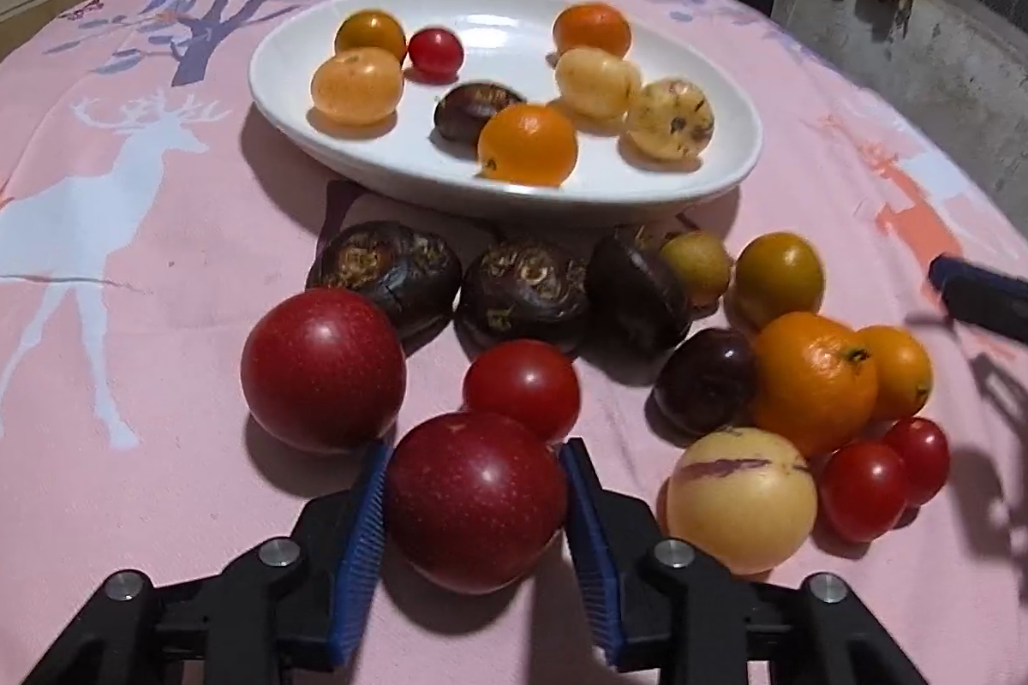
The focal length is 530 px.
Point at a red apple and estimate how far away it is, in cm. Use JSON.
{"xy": [475, 500], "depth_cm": 9.3}
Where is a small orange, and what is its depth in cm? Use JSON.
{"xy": [817, 376], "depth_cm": 12.6}
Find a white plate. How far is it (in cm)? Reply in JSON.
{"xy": [504, 25], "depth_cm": 32.0}
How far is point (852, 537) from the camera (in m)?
0.116
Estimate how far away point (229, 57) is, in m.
0.292
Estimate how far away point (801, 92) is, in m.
0.353
